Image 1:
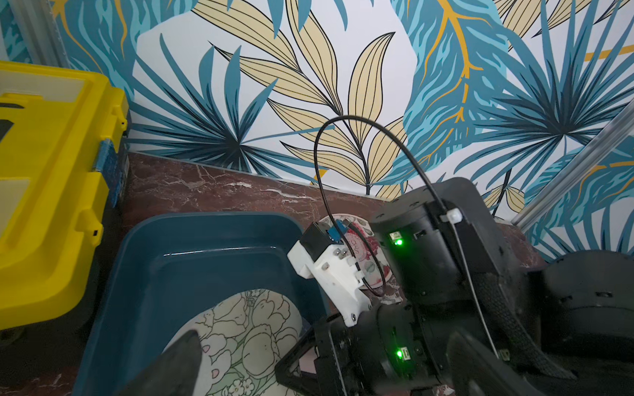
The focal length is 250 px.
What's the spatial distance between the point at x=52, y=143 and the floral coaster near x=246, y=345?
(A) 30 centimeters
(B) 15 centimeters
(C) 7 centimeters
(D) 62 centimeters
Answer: A
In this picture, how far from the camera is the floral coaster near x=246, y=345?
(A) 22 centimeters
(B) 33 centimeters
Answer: B
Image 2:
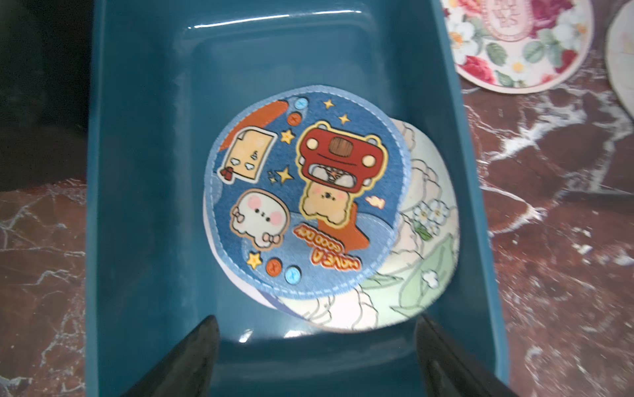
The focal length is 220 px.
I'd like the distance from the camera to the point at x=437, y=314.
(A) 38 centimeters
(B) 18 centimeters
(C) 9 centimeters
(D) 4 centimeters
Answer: B
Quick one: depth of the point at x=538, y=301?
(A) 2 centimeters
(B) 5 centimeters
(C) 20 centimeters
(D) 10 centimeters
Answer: C
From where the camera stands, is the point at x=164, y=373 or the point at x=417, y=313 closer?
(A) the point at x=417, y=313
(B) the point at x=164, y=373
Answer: B
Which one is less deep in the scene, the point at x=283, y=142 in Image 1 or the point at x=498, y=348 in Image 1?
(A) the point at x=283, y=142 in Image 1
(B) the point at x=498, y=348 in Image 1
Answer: B
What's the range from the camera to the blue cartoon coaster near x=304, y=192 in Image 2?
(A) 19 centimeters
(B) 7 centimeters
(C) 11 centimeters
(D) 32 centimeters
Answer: A
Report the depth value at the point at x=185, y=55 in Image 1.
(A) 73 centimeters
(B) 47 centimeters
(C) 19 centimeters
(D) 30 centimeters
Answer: B
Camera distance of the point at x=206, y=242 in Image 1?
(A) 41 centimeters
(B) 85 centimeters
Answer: A
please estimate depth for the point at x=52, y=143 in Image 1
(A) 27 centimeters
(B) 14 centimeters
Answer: A
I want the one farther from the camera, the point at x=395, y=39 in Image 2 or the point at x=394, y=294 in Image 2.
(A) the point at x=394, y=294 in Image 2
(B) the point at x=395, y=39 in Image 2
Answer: B
